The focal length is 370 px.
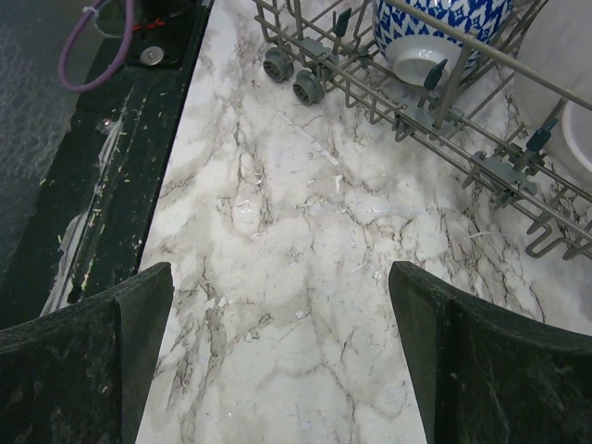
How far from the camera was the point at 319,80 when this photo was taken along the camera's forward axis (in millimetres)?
359

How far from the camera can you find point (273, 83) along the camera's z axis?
40.5 centimetres

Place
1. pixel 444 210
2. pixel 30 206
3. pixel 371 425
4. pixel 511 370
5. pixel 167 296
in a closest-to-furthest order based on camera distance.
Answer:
pixel 511 370, pixel 167 296, pixel 371 425, pixel 444 210, pixel 30 206

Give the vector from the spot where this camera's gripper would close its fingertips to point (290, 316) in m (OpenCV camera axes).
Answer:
(0.001, 0.059, 0.154)

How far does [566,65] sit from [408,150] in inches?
6.21

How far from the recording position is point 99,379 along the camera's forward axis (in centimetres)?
9.2

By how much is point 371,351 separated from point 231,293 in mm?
125

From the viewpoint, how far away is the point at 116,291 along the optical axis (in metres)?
0.109

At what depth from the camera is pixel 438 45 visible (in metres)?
0.286

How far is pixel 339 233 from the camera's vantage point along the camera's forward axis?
0.328 m

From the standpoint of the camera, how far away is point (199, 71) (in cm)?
42.3

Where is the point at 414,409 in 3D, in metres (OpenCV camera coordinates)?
(0.087, 0.138, 0.268)

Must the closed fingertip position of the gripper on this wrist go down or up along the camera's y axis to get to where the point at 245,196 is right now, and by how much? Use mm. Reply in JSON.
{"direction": "up", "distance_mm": 44}

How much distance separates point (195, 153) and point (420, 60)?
9.05 inches

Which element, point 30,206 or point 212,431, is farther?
point 30,206

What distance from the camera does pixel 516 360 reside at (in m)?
0.066

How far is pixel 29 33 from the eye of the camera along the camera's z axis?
47.3 cm

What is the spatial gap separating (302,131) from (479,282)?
21.9 cm

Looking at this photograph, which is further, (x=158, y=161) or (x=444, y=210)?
(x=158, y=161)

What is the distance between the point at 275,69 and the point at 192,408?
33.2cm

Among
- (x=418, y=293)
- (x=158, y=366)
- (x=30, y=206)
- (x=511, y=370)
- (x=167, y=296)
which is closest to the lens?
(x=511, y=370)

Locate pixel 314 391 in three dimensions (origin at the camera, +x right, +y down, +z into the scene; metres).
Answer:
(0.013, 0.129, 0.279)

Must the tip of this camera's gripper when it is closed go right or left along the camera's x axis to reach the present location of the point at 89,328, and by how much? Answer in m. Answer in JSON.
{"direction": "left", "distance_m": 0.044}

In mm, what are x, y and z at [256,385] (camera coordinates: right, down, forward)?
(-32, 127, 284)

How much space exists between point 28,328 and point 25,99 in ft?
1.526

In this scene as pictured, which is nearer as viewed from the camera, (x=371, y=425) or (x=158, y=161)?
(x=371, y=425)

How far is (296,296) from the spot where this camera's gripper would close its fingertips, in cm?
16.6
